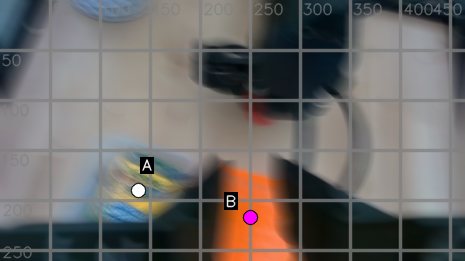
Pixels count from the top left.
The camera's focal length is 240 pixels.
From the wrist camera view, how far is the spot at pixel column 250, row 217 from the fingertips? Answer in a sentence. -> The gap from the gripper tips to the spot at pixel column 250, row 217 is around 227 millimetres.
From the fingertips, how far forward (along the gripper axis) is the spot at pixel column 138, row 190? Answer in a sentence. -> Looking down the gripper's axis, the fingertips are behind the spot at pixel column 138, row 190 by 140 millimetres.
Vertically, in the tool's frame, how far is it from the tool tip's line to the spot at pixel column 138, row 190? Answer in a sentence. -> The tool-frame vertical offset from the gripper line to the spot at pixel column 138, row 190 comes out to 108 millimetres down.
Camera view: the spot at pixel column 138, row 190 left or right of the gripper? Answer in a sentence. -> Aligning the TCP with the spot at pixel column 138, row 190 requires a shift to the left.
